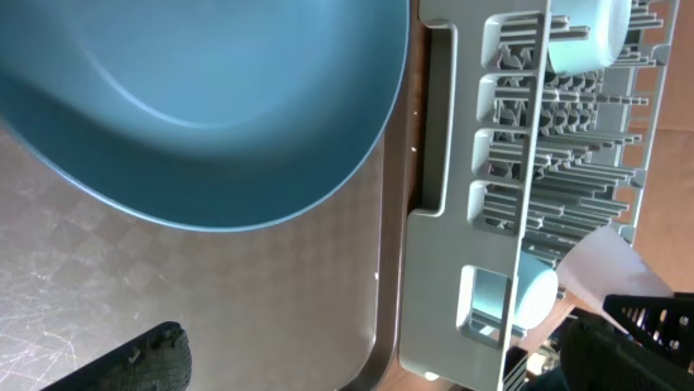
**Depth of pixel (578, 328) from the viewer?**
about 8.2 cm

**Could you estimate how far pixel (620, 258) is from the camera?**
about 36.4 cm

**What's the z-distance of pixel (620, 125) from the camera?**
about 61.8 cm

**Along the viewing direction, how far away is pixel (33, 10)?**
about 15.8 cm

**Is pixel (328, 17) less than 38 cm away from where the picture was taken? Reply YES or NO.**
YES

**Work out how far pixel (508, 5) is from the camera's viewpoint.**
about 27.5 cm

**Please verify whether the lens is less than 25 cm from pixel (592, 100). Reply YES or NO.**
NO

